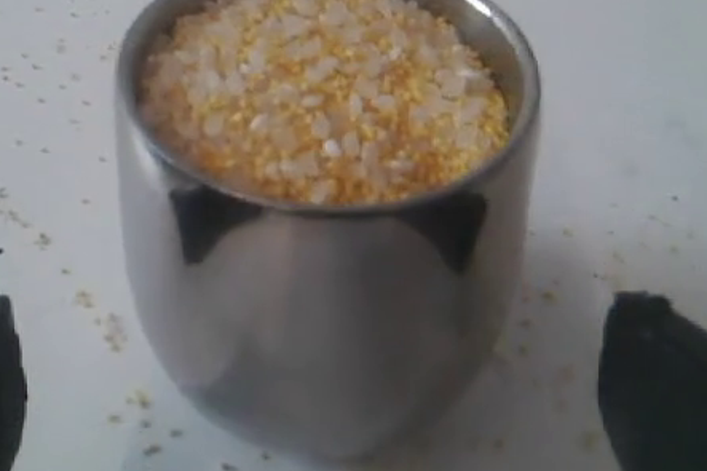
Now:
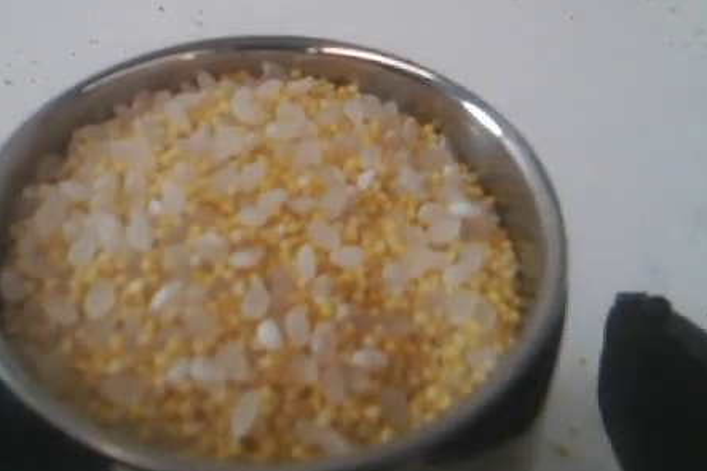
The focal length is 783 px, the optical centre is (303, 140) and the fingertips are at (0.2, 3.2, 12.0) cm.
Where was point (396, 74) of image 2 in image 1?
out of view
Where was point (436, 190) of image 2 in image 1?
[447, 61]
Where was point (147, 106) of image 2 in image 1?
[228, 1]
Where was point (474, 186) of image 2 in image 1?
[476, 60]
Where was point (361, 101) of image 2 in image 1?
[389, 0]
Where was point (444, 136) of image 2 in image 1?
[453, 25]
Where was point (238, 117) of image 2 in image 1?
[297, 9]
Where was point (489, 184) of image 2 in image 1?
[486, 60]
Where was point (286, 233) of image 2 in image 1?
[339, 86]
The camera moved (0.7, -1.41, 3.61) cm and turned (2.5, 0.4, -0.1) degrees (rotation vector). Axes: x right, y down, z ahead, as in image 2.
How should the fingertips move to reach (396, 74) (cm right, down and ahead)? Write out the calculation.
Match in image 1: out of view, so can't triangulate
Depth: about 11.2 cm
Right of the camera = (x - centre x) * depth / focal length = (396 - 303) * 11.2 / 783 = 1.3 cm
Down from the camera = (y - centre y) * depth / focal length = (74 - 140) * 11.2 / 783 = -0.9 cm
From the fingertips = (right, down, depth) - fingertips = (1.3, -0.9, 11.2) - (0.2, 3.2, 12.0) = (1.1, -4.1, -0.8) cm
Would the fingertips close on that exact spot? no
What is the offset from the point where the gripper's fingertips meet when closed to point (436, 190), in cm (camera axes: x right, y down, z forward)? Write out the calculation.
Match in image 1: (447, 61)
Lens distortion: small
With the camera's turn undone = (447, 61) rotated by (-2.5, -0.4, 0.1) degrees = (441, 96)
Shift in y = 96 - 190 = -94 px
Pixels from centre = 96 - 140 = -44 px
Depth = (focal length * move down - pixels from centre * move ahead) / shift = (783 * (-1.41) - (-44) * 3.61) / (-94) = (-1104.03 - (-158.84)) / (-94) = -945.19 / (-94) = 10.1 cm
Right of the camera = (x - centre x) * depth / focal length = (436 - 303) * 10.1 / 783 = 1.7 cm
Down from the camera = (y - centre y) * depth / focal length = (190 - 140) * 10.1 / 783 = 0.6 cm
From the fingertips = (right, down, depth) - fingertips = (1.7, 0.6, 10.1) - (0.2, 3.2, 12.0) = (1.5, -2.6, -1.9) cm
Would the fingertips close on that exact spot? no
